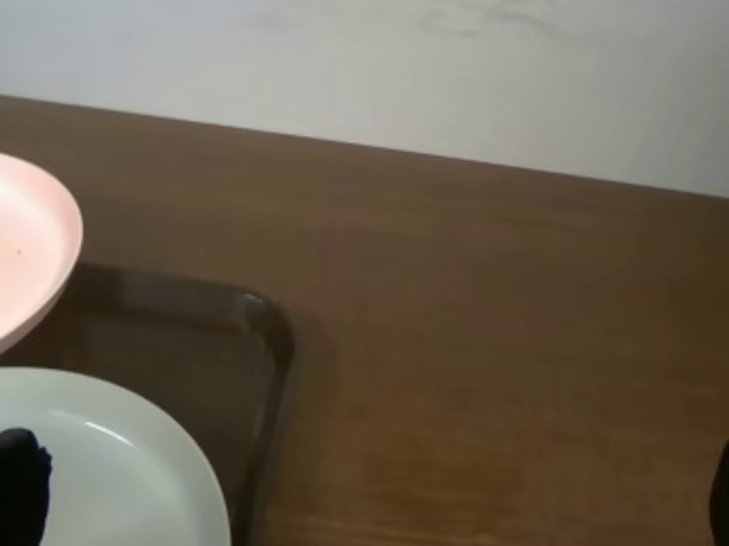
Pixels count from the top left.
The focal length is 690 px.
With x growing to the right, is centre_x minus the clean white plate near x=137, y=525's x less than zero? Answer: no
If the robot was trying to centre the tray near x=180, y=338, did its aim overshoot to the left? Answer: no
